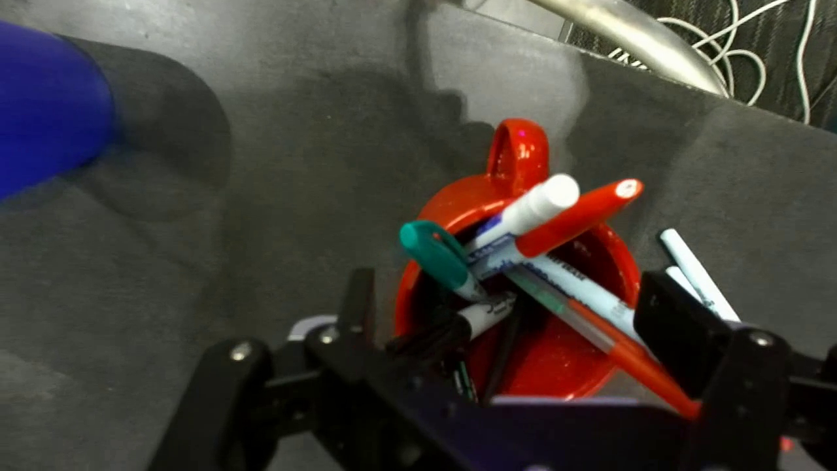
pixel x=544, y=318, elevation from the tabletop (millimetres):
46
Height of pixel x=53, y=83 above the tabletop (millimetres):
40
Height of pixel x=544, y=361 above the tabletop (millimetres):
62
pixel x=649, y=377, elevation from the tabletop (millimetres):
102
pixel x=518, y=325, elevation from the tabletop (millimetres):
47
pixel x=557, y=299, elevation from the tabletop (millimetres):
72
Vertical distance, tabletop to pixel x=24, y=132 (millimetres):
64
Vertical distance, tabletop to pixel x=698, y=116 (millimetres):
0
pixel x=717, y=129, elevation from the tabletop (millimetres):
0
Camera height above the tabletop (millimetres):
242
